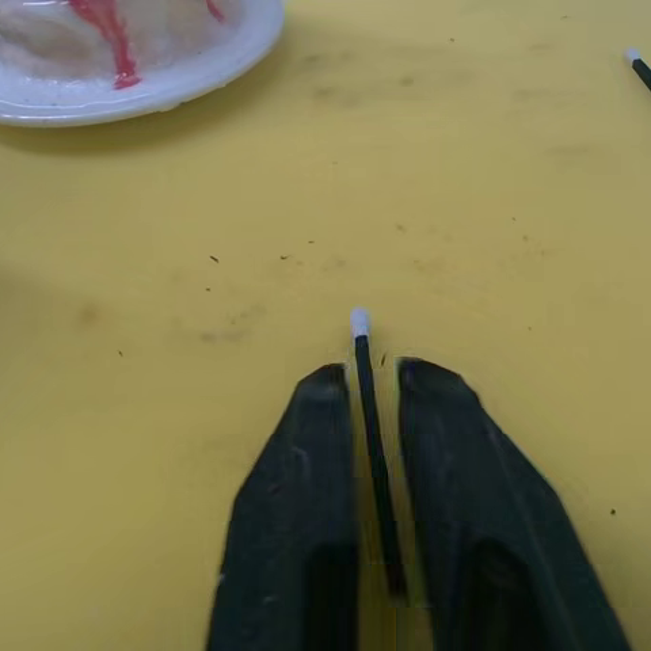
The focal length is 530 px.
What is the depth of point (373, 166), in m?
0.15
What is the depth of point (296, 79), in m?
0.18
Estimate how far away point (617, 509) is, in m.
0.09
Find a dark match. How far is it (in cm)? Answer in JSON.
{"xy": [364, 356], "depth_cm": 11.0}
